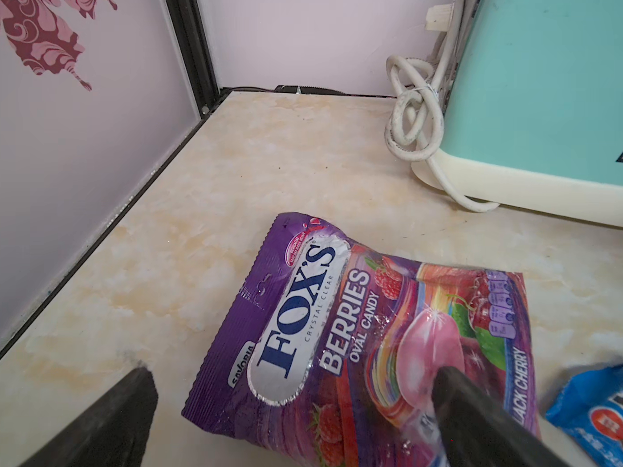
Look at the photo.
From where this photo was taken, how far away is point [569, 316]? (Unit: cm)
19.0 cm.

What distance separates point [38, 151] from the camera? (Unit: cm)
24.0 cm.

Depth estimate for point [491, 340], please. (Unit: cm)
15.8 cm.

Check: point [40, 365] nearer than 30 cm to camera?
Yes.

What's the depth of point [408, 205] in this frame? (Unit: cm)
24.9 cm.

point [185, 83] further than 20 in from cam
No.

